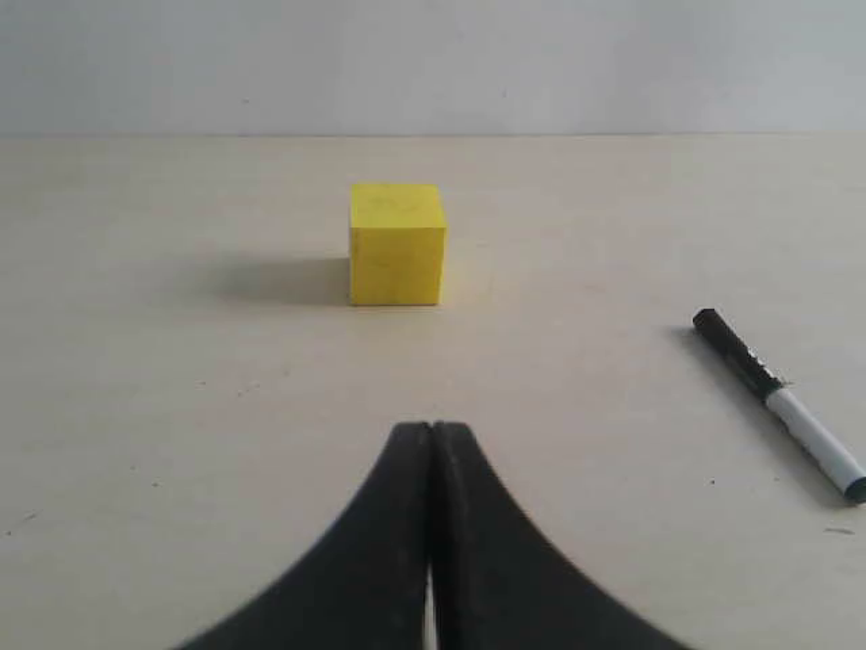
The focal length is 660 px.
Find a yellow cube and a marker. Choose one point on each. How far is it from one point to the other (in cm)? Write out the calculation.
Yellow cube: at (397, 243), depth ≈ 41.0 cm
Marker: at (780, 404), depth ≈ 38.0 cm
Difference in the image plane ≈ 23.7 cm
Depth difference = 41.0 − 38.0 = 3.0 cm
Distance = √(difference in the image plane² + depth difference²) = √(23.7² + 3.0²) = 23.9 cm
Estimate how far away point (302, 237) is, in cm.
51.5
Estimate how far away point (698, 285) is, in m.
0.498
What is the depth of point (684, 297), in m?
0.482
